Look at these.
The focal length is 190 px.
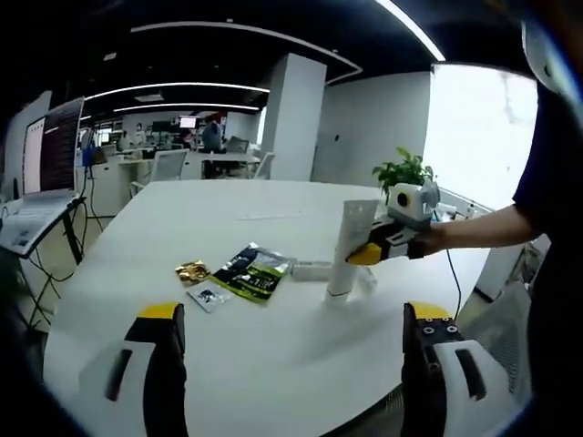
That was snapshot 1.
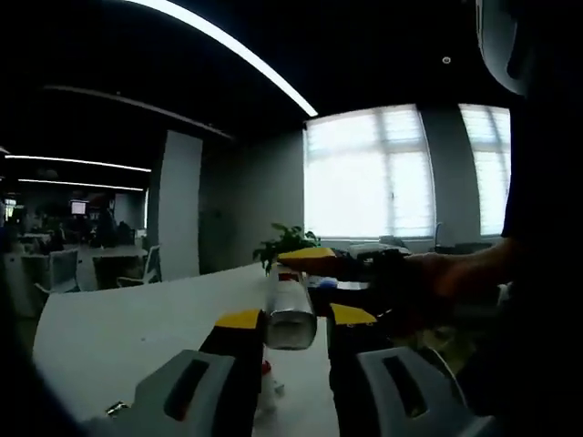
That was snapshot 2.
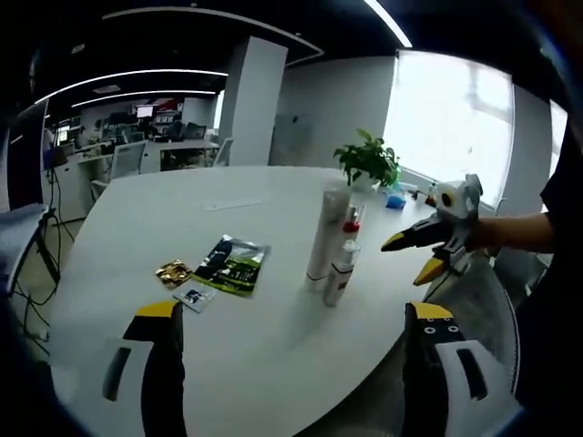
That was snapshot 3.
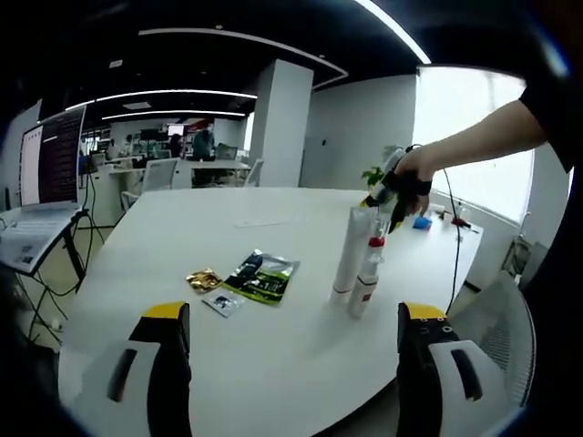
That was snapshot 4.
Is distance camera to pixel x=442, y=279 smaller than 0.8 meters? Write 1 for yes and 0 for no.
1
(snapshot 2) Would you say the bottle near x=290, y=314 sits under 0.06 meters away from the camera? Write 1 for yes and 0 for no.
0
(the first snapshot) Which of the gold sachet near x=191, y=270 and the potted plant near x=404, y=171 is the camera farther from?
the potted plant
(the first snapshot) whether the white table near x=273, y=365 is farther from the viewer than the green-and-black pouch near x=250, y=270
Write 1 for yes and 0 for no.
0
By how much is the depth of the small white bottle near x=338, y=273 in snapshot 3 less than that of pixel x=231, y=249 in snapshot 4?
0.20 meters
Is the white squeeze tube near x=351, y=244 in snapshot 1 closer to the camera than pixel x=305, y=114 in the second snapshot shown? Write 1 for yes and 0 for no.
1
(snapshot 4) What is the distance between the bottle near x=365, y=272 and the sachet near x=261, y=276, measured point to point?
0.21 meters
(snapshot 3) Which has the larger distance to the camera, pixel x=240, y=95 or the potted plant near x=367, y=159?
pixel x=240, y=95
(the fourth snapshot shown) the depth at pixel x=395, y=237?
0.70 meters
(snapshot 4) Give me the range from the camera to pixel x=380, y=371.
0.19 meters
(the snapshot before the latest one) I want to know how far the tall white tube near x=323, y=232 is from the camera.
0.28 meters
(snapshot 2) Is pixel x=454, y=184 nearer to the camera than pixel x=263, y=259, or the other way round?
pixel x=263, y=259
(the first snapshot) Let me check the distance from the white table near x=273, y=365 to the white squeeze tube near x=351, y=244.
0.19 meters
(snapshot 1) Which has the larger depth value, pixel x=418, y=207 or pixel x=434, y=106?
pixel x=434, y=106
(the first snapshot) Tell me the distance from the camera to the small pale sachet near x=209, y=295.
0.28 meters
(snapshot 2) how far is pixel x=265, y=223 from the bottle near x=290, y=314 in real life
2.96 meters
